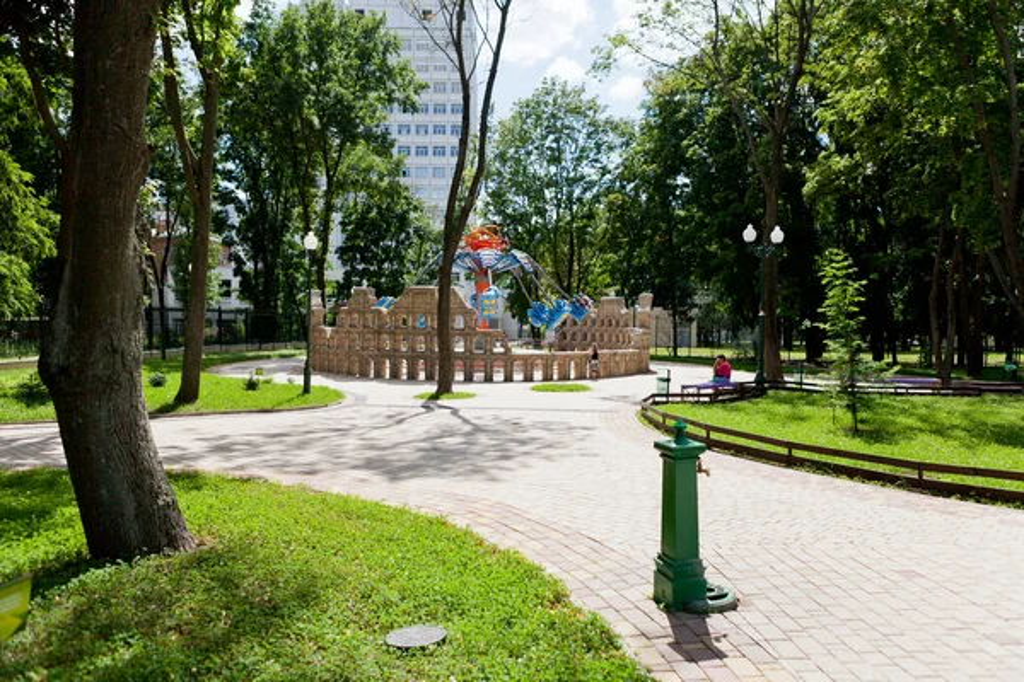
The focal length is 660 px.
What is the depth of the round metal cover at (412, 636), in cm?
417.6
